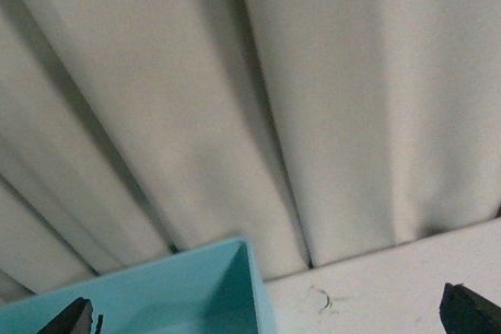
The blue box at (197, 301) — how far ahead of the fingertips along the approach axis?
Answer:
9.9 in
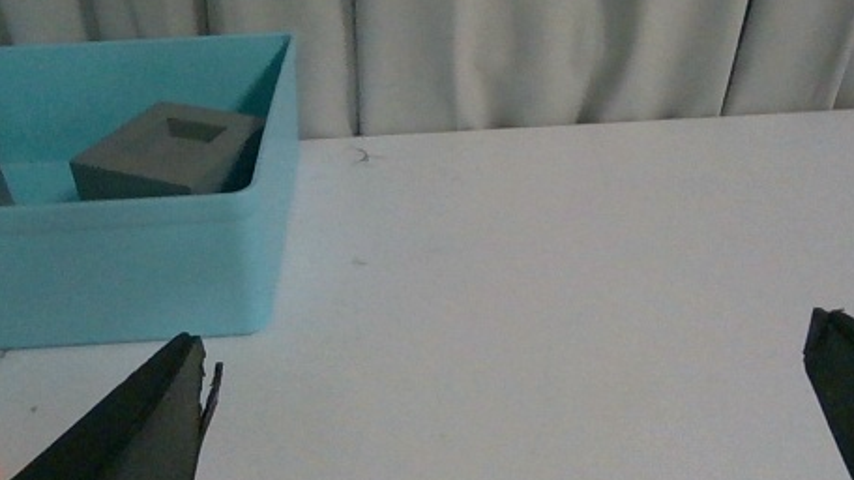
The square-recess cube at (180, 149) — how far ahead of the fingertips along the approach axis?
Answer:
13.2 in
